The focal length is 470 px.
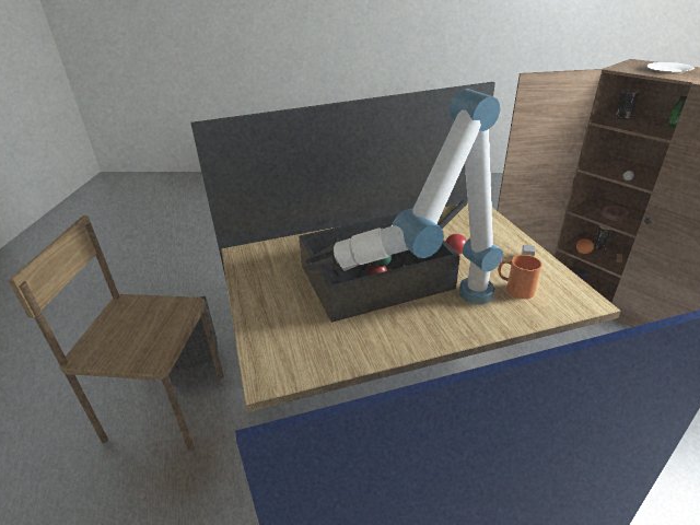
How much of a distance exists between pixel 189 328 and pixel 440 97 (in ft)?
4.140

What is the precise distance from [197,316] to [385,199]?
87.9 centimetres

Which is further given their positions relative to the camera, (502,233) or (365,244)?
(502,233)

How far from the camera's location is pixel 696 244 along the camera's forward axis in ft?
6.676

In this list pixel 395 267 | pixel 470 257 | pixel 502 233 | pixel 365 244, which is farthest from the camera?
pixel 502 233

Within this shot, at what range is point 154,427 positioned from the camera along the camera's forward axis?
1.969m

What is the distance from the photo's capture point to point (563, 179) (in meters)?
2.352

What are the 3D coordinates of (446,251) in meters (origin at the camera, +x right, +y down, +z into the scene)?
(0.286, -0.034, 1.408)

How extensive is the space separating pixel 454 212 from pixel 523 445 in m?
0.954

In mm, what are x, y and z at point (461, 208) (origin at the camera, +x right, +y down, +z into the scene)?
(423, -207, 1815)

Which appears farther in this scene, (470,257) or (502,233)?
(502,233)

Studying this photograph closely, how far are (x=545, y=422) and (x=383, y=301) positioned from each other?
52.4 cm

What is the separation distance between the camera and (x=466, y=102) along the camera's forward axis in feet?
3.387

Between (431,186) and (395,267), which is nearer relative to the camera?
(431,186)

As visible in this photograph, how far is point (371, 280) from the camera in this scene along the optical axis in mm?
1296

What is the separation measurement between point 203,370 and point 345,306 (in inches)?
47.76

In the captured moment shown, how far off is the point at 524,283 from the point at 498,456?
52.3cm

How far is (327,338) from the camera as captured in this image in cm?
127.2

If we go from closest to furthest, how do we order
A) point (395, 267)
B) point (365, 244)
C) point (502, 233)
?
1. point (365, 244)
2. point (395, 267)
3. point (502, 233)

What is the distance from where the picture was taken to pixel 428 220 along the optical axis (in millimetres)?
951

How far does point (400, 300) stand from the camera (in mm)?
1377

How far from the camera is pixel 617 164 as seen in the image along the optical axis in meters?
2.344

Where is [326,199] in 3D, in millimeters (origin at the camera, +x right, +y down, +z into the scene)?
(-88, -233, 1741)
